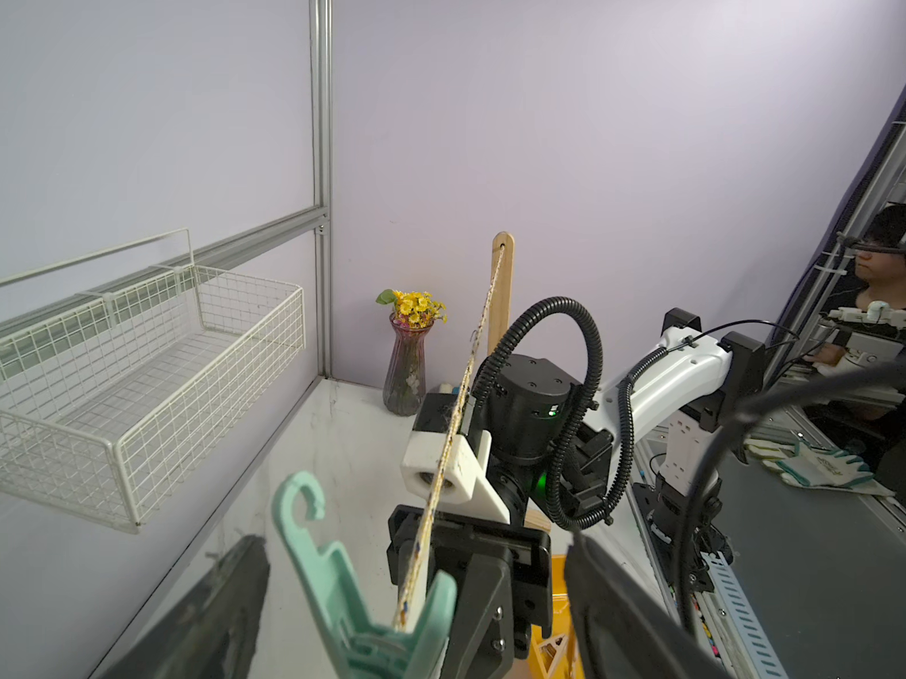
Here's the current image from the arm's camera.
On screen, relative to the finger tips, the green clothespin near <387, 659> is lower.
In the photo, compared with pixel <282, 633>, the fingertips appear higher.
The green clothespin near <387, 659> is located 26 mm from the end effector's fingertips.
